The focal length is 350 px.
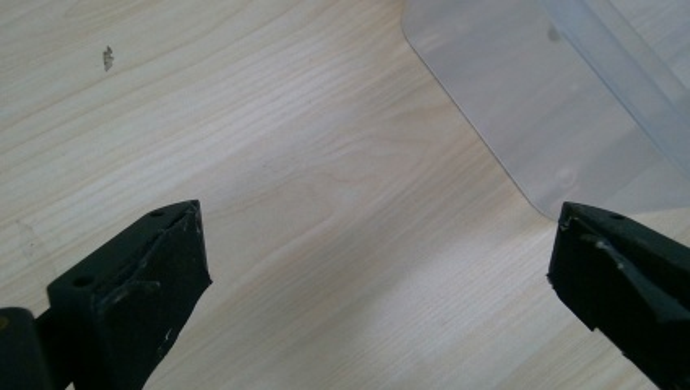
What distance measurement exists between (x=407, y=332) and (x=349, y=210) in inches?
2.88

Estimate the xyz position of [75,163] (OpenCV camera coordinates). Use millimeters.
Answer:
(-151, -18, 196)

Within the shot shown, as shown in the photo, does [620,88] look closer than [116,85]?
Yes

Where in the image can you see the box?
[552,104]

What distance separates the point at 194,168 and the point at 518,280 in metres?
0.194

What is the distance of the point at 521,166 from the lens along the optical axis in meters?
0.206

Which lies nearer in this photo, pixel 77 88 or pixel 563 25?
pixel 563 25

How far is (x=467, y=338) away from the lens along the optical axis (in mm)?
190

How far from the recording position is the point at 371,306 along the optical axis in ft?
0.625

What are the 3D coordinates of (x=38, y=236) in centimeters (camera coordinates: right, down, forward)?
(-16.3, 2.2, 18.6)

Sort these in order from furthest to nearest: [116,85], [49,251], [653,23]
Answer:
1. [653,23]
2. [116,85]
3. [49,251]

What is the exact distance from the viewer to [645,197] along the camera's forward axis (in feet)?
0.487

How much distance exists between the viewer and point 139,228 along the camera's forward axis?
0.075m

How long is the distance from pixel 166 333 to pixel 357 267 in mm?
128

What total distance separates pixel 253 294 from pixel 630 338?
0.530 ft

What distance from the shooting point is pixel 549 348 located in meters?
0.192

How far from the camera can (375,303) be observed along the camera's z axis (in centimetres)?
19.1

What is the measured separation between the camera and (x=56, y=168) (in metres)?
0.194
